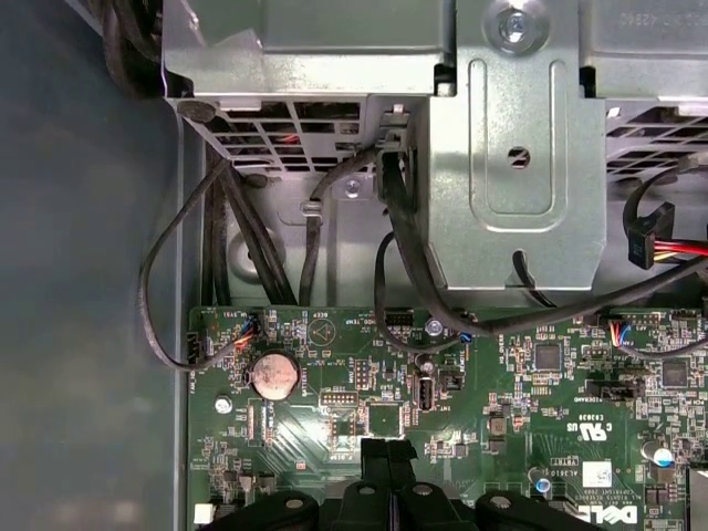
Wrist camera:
<question>how much deeper in the frame is point (543, 332) than the drive cage at (520, 145)</question>
<answer>8 cm</answer>
<question>how much deeper in the frame is point (691, 177) than point (39, 310)</question>
<answer>10 cm</answer>
<question>I'd like the distance from the camera to point (143, 44).</question>
<answer>12 cm</answer>
<question>At what distance from the camera does point (499, 145) appear?</question>
<answer>12 cm</answer>
<question>Length of the straight line joining the drive cage at (520, 145) and point (143, 44)?</question>
<answer>11 cm</answer>
